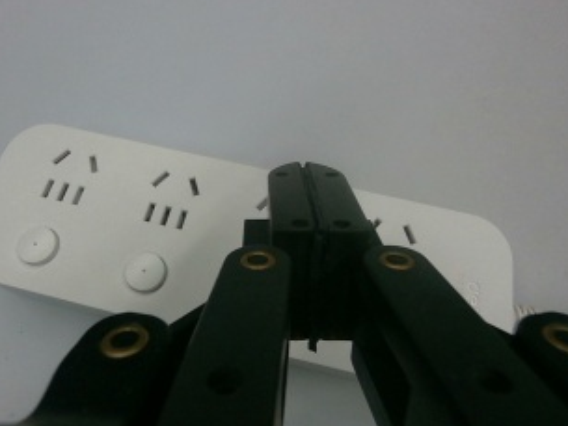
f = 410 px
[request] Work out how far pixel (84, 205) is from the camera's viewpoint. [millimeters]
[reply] 153
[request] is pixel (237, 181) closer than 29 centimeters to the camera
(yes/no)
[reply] yes
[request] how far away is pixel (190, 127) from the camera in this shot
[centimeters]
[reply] 20.5
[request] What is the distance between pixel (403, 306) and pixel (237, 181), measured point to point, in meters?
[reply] 0.105
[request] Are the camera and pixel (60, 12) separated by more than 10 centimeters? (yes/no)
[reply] yes
